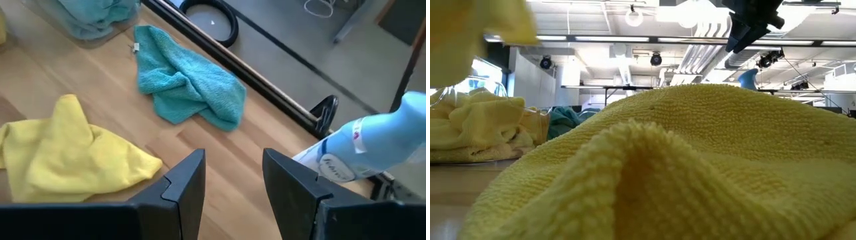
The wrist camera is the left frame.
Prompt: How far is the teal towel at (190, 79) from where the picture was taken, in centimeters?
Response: about 38.8 cm

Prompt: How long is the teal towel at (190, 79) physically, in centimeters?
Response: about 23.7 cm

